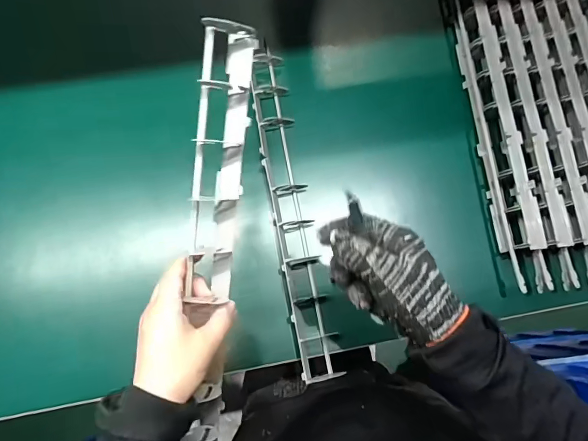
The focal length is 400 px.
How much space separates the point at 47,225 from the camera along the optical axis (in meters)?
0.644

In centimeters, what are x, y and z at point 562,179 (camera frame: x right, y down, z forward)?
(33.1, -5.0, 48.9)

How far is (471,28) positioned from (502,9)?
4.9 cm

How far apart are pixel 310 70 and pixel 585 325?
4.211 feet

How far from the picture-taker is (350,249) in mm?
316

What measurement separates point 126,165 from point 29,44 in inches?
9.25

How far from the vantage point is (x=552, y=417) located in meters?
0.290

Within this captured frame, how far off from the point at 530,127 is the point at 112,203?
675mm

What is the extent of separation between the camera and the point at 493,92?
0.519m

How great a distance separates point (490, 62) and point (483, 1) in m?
0.094

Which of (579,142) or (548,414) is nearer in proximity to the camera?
(548,414)

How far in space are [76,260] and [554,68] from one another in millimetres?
773

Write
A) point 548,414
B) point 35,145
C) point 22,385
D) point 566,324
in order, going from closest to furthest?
point 548,414 < point 22,385 < point 35,145 < point 566,324

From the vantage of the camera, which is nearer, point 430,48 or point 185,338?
point 185,338

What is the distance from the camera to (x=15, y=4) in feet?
1.985

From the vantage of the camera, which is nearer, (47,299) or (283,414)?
(283,414)

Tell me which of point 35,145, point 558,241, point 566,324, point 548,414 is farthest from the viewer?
point 566,324

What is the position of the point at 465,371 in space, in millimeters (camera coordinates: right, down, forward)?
(129, 114, 300)

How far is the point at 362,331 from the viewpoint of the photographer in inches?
19.49

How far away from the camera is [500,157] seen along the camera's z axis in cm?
53.8

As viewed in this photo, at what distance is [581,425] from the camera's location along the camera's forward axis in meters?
0.288

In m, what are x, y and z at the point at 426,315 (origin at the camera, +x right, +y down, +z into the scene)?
(0.101, 0.073, 0.305)

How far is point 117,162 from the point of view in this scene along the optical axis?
73.9cm
